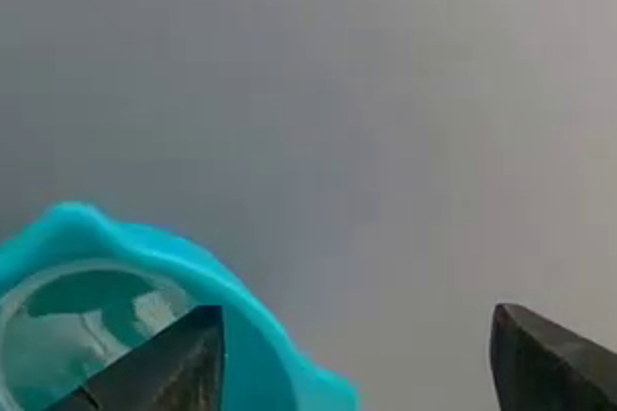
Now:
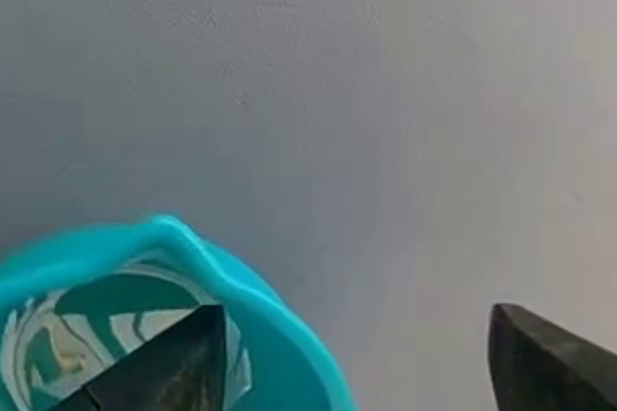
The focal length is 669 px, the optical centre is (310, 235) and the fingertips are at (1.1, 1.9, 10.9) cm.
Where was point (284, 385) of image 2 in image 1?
[242, 358]
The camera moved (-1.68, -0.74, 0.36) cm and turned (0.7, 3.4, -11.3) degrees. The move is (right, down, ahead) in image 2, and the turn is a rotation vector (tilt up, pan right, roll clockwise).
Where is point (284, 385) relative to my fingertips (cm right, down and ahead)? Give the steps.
Same point in image 1: (242, 358)
Lens distortion: small
Corrected for the turn = (242, 358) rotated by (-0.7, -3.4, 11.3) degrees = (178, 348)
Shift in x = 178 − 284 = -106 px
Pixels from centre = 178 − 310 = -132 px
Depth = (focal length × move right − pixels from centre × move ahead) ÷ shift = (669 × (-1.68) − (-132) × 0.36) ÷ (-106) = (-1123.92 − (-47.52)) ÷ (-106) = -1076.4 ÷ (-106) = 10.2 cm
Right of the camera = (x − centre x) × depth ÷ focal length = (284 − 310) × 10.2 ÷ 669 = -0.4 cm
Down from the camera = (y − centre y) × depth ÷ focal length = (385 − 235) × 10.2 ÷ 669 = 2.3 cm
From the fingertips = (right, down, depth) − fingertips = (-0.4, 2.3, 10.2) − (1.1, 1.9, 10.9) = (-1.5, 0.4, -0.7) cm
Between the fingers? yes
